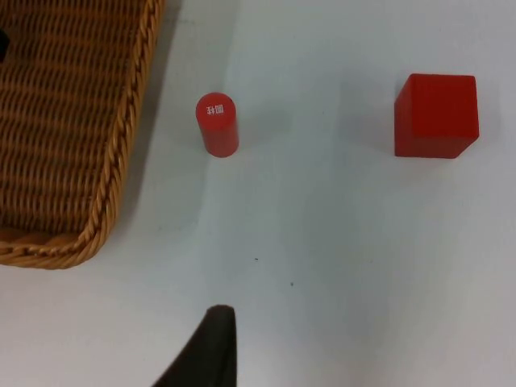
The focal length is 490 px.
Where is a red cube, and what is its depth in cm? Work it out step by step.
Pixel: (436, 115)
Edges: (394, 114), (478, 117)
Apparent span = √((478 − 394)² + (117 − 114)²) = 84 px
True span ≈ 6.5 cm
Distance = focal length × true span / apparent span = 490 × 6.5 / 84 = 37.9 cm
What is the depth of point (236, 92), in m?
0.43
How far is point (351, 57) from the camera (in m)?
0.43
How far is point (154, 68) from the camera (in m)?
0.44
